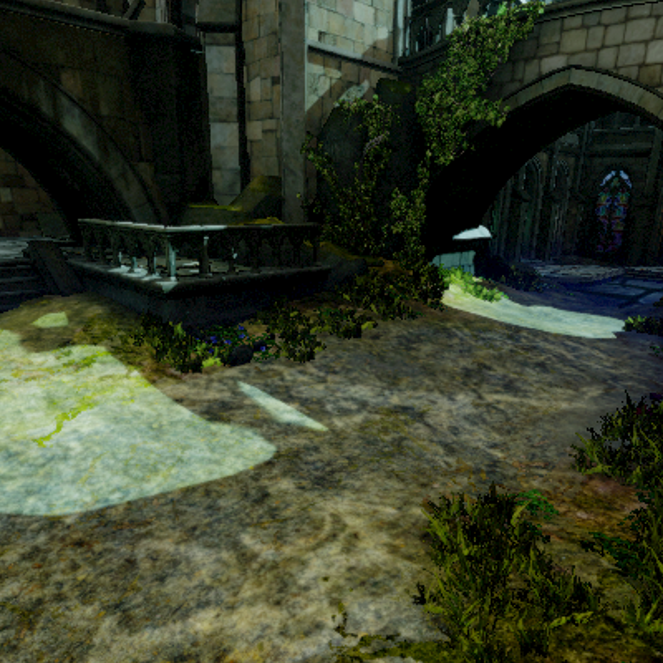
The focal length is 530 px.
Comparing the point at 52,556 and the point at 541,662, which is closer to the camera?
the point at 541,662

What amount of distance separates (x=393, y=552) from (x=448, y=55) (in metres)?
12.5

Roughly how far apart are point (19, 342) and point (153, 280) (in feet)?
8.05

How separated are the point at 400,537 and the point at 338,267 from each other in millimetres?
8545

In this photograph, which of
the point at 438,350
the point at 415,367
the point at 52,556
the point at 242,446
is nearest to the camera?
the point at 52,556

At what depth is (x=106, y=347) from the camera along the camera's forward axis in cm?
897

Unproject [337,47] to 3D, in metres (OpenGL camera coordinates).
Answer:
(0.17, 6.71, -13.29)

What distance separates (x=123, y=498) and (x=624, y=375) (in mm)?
8286

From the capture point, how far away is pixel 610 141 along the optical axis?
26853mm

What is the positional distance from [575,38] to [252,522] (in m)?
12.1

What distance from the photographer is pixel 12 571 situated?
4107mm

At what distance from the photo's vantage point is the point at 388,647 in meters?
3.27

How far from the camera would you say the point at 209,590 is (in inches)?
151

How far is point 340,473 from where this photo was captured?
5.77 metres

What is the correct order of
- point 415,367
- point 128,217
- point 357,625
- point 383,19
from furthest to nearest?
point 383,19
point 128,217
point 415,367
point 357,625

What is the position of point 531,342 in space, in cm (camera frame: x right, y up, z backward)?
(407, -26, -1068)

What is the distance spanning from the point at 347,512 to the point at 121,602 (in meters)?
2.04

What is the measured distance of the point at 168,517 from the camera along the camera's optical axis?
485 cm

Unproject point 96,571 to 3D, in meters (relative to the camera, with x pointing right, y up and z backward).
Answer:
(-1.87, -1.93, -4.15)

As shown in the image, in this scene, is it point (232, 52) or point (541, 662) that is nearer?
point (541, 662)

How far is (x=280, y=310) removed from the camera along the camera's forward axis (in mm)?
11084

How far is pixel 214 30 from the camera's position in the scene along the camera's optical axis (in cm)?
1312

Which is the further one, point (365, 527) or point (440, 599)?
point (365, 527)
